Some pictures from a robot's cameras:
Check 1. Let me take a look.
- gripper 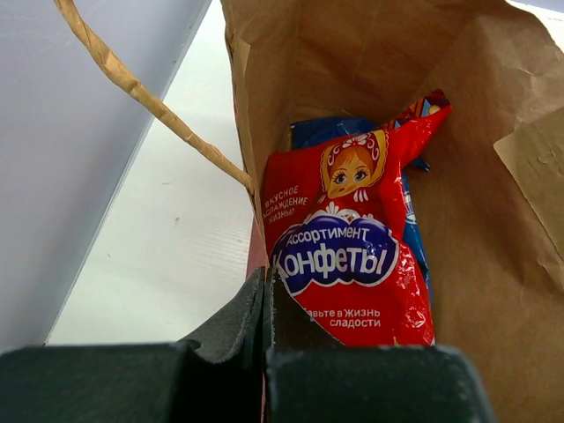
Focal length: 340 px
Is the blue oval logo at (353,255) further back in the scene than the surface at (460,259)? no
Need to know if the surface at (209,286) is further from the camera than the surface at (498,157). yes
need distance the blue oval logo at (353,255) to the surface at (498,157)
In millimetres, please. 116 mm
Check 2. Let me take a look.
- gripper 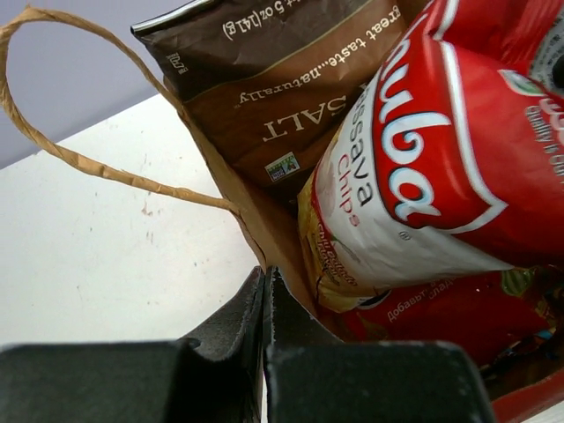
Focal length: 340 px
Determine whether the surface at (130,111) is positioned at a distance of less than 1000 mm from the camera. yes
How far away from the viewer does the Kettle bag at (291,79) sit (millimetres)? 209 mm
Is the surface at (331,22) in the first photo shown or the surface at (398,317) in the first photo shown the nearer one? the surface at (398,317) in the first photo shown
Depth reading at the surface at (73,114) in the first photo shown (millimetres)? 352 mm
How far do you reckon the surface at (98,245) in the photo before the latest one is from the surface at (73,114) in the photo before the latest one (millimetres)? 143 mm
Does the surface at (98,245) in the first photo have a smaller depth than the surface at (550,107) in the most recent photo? no
